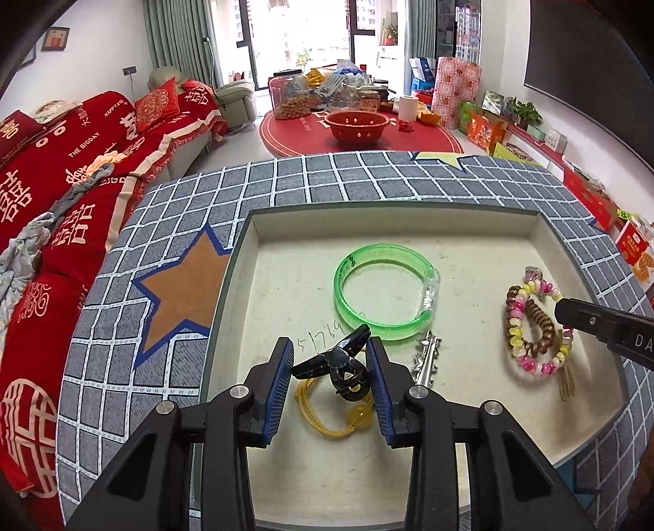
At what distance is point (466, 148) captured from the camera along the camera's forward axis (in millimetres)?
1635

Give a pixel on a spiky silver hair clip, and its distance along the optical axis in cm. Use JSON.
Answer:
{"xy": [427, 360], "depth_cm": 13.5}

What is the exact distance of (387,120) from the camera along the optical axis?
1.891 ft

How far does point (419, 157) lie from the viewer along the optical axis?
12.75 inches

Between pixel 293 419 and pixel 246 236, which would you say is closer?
pixel 293 419

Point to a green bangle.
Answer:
(384, 300)

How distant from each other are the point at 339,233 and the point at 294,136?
2.143 ft

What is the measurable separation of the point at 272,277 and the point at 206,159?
201.5 cm

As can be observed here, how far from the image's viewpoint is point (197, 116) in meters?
1.327

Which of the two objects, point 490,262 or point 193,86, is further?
point 193,86

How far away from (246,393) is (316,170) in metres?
0.292

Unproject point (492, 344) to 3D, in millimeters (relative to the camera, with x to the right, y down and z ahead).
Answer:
(112, 45, 144)

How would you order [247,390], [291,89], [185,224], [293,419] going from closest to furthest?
[247,390] < [293,419] < [185,224] < [291,89]

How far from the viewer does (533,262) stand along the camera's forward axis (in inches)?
7.44

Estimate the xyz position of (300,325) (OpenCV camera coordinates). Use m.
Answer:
(-0.019, 0.030, 0.164)

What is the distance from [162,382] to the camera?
0.459 feet

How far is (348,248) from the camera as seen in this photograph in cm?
20.5

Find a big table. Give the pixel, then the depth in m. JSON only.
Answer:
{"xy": [368, 180], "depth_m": 0.279}

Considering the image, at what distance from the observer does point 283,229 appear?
0.206 metres

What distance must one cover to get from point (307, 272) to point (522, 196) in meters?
0.319
